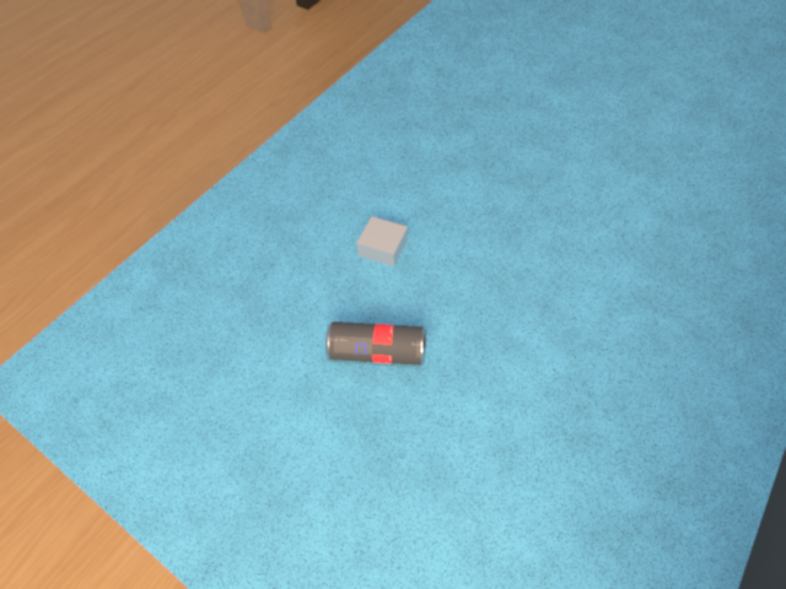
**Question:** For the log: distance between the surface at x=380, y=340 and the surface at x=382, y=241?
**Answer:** around 0.187 m

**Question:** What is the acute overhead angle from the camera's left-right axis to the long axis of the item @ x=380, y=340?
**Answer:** around 5 degrees

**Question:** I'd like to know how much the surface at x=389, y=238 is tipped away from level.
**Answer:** around 0 degrees

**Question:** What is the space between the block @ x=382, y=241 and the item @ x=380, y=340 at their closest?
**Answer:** around 0.124 m

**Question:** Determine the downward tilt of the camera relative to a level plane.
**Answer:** around 56 degrees

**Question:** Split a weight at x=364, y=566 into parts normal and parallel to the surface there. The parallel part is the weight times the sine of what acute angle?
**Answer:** around 0 degrees

